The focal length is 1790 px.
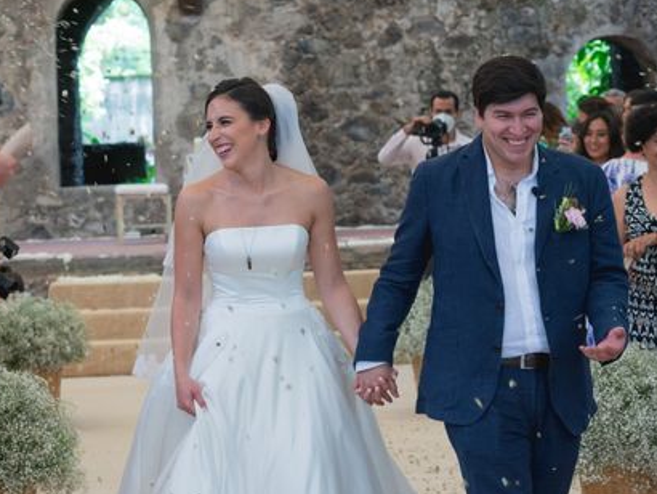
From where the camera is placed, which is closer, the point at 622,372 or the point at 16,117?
the point at 622,372

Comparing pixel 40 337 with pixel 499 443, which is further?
pixel 40 337

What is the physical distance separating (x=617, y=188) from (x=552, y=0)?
1012 cm

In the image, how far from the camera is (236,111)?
17.3ft

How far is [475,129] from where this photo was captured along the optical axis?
17529mm

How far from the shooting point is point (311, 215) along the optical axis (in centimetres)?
535

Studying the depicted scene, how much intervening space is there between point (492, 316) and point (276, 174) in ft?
3.71

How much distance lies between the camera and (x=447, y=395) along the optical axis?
4536 millimetres

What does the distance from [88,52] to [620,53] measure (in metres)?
10.0

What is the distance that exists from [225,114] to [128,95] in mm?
20802

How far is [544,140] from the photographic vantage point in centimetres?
1043

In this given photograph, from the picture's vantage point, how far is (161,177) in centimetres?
1749

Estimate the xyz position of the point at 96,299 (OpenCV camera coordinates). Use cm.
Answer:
(-184, 41, 1419)

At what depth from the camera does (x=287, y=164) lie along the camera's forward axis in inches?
217

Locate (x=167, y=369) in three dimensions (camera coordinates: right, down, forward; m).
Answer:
(-0.48, 0.36, 5.30)

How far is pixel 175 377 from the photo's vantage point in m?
5.15

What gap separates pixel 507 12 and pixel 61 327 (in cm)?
835

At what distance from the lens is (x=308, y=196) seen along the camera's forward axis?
535 centimetres

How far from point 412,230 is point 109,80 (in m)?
21.4

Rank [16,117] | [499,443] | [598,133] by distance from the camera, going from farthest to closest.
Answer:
[16,117] > [598,133] > [499,443]

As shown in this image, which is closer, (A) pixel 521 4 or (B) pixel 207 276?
(B) pixel 207 276

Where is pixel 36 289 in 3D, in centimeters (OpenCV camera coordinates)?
(-238, 35, 1455)

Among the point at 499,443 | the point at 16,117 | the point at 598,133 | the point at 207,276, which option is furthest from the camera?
the point at 16,117
